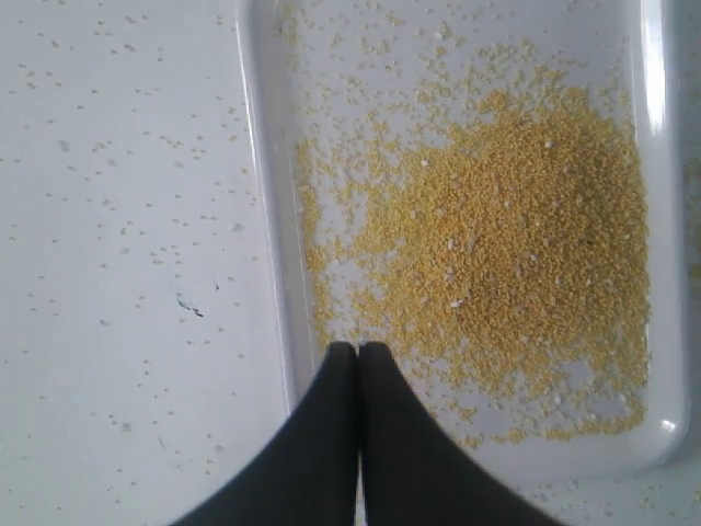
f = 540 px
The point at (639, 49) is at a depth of 0.249 m.
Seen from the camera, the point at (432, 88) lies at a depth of 0.251 m.
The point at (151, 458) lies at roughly 0.269 m from the camera.
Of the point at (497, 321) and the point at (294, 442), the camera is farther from the point at (497, 321).
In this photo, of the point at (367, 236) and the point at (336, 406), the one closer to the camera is the point at (336, 406).
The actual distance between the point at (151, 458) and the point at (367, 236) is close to 0.154 m.
